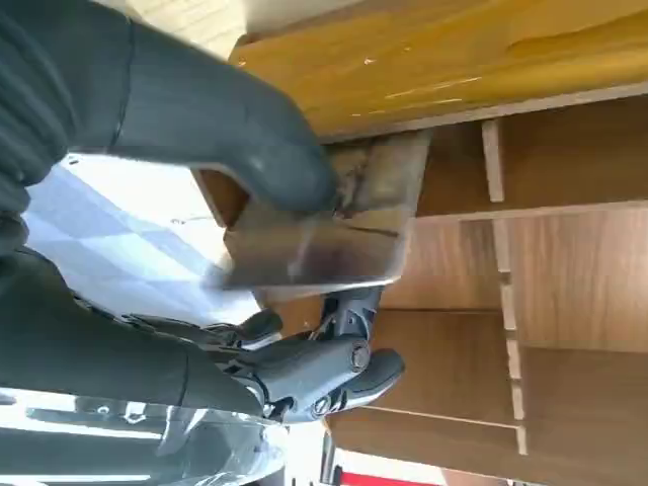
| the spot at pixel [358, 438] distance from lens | 9 inches. |
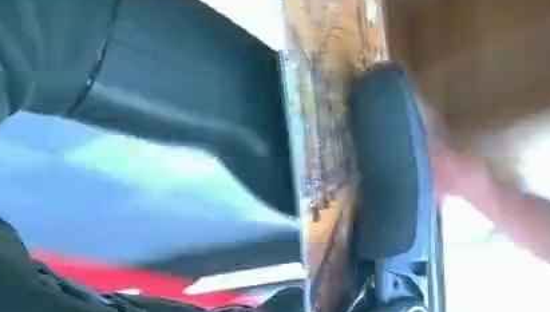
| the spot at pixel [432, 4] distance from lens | 9 inches. |
